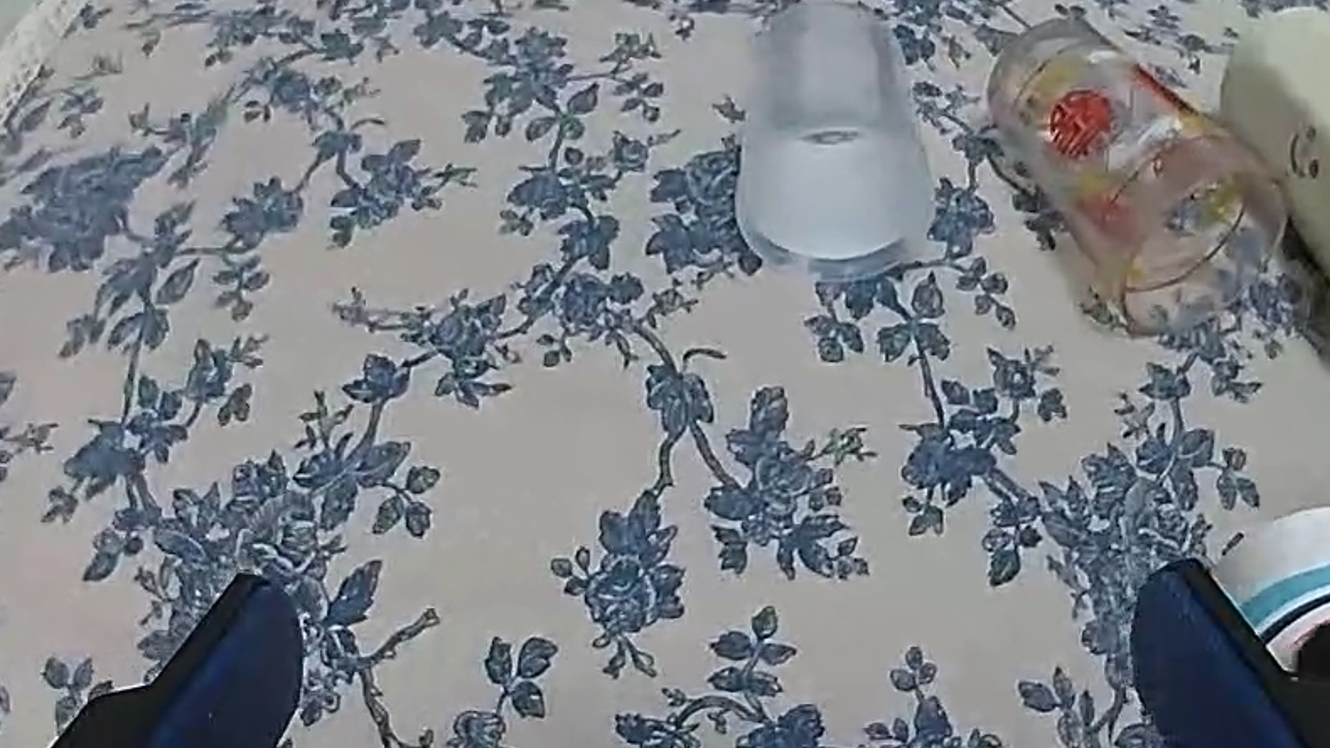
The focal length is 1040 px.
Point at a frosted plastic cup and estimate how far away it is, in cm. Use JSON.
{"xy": [838, 194], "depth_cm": 31.4}
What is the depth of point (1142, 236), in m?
0.297
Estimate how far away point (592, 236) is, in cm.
33.0
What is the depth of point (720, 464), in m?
0.273
